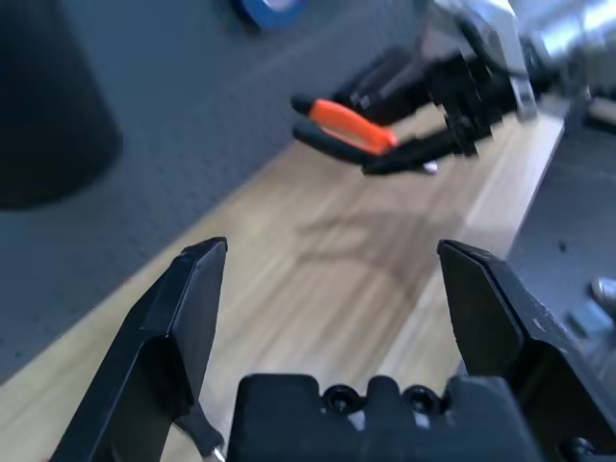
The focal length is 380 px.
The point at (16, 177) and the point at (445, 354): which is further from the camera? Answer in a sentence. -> The point at (445, 354) is deeper.
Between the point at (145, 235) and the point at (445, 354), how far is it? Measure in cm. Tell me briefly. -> Approximately 28.5 cm.
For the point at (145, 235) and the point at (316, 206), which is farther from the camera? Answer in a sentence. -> The point at (316, 206) is farther.
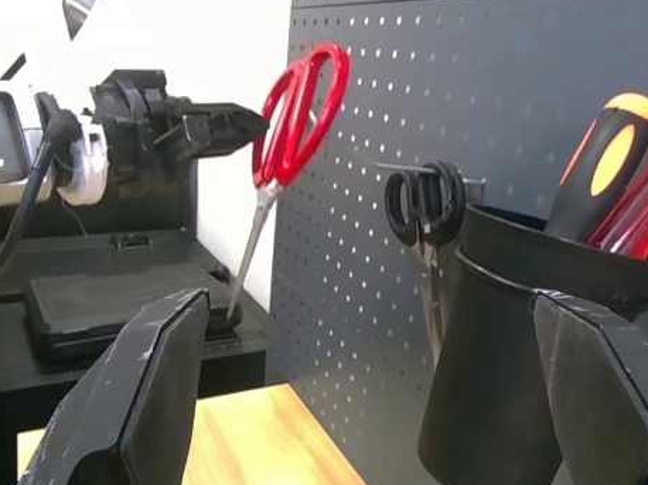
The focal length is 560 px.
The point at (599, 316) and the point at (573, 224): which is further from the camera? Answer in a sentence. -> The point at (573, 224) is deeper.
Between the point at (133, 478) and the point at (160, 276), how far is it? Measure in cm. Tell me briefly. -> Approximately 104.8 cm.
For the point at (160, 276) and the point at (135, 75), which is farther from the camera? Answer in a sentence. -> The point at (160, 276) is farther.
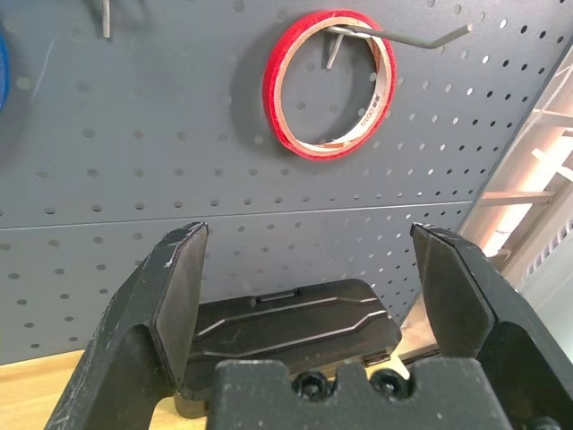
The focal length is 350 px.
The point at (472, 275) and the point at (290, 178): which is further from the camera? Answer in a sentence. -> The point at (290, 178) is deeper.
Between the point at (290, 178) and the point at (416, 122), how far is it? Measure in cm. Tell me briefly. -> Approximately 11.1 cm.
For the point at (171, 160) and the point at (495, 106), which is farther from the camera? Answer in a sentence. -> The point at (495, 106) is farther.
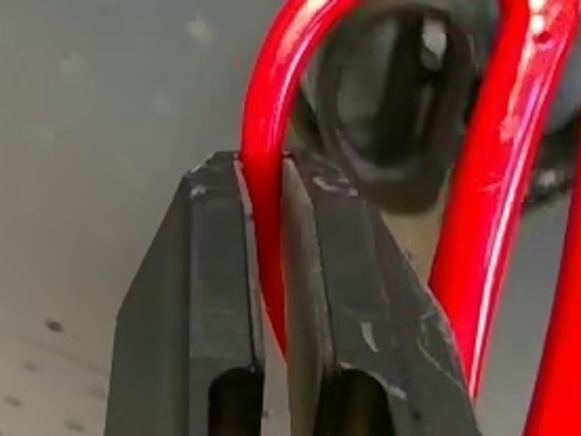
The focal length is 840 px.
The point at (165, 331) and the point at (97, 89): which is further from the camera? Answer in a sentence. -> The point at (97, 89) is deeper.
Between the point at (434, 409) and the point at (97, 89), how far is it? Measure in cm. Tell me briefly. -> Approximately 14.9 cm.
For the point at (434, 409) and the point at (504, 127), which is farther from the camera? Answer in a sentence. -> The point at (504, 127) is farther.
